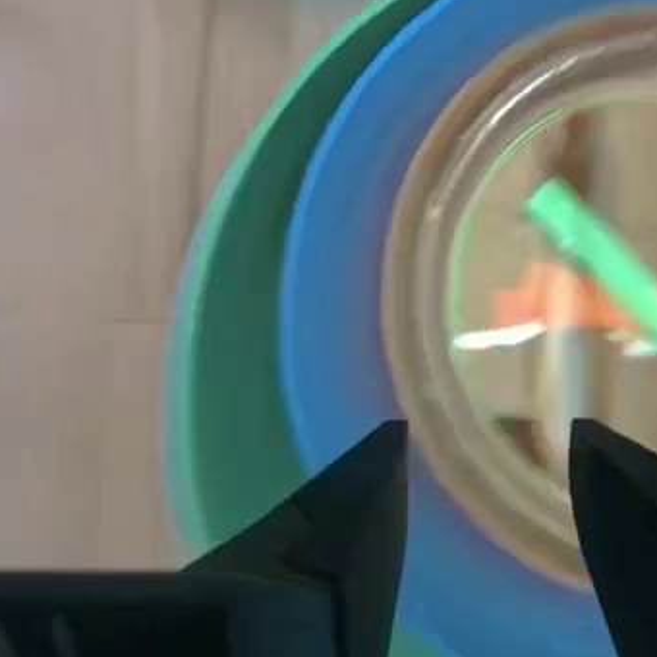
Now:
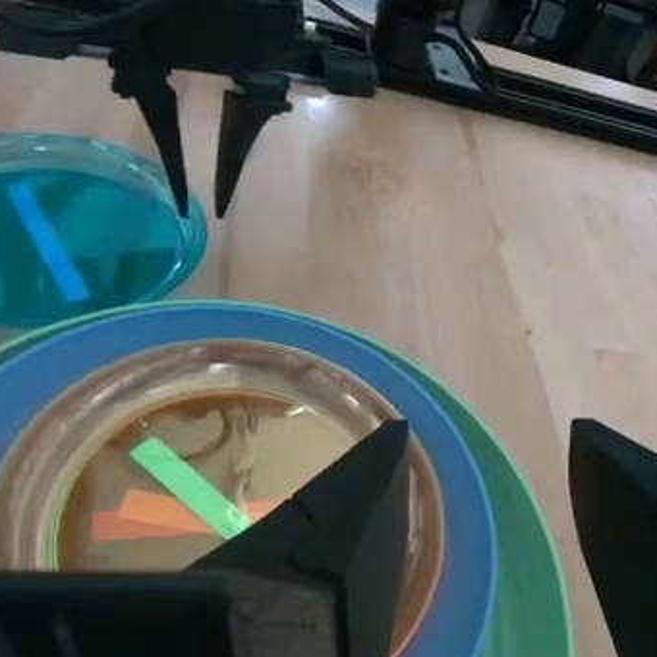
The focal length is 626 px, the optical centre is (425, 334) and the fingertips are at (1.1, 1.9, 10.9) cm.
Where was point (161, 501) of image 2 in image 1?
[570, 277]
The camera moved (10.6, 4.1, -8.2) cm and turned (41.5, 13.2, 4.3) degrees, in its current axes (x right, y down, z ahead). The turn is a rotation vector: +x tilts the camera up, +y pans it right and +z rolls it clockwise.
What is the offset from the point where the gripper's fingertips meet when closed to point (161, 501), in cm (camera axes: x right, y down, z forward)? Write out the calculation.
In image 1: (570, 277)
Lens distortion: small
Without the rotation = (570, 277) rotated by (-41.5, -13.2, -4.3) degrees = (447, 781)
Parallax in x = 447 − 161 = 286 px
Pixels from centre = 447 − 425 = 22 px
Depth = (focal length × move right − pixels from centre × move ahead) / parallax = (626 × 10.6 − 22 × (-8.2)) / 286 = (6635.6 − (-180.4)) / 286 = 6816 / 286 = 23.8 cm
Right of the camera = (x − centre x) × depth / focal length = (161 − 425) × 23.8 / 626 = -10.0 cm
Down from the camera = (y − centre y) × depth / focal length = (501 − 334) × 23.8 / 626 = 6.3 cm
From the fingertips = (right, down, depth) − fingertips = (-10.0, 6.3, 23.8) − (1.1, 1.9, 10.9) = (-11.1, 4.4, 12.9) cm
If I closed now, would that point be between the fingertips? no
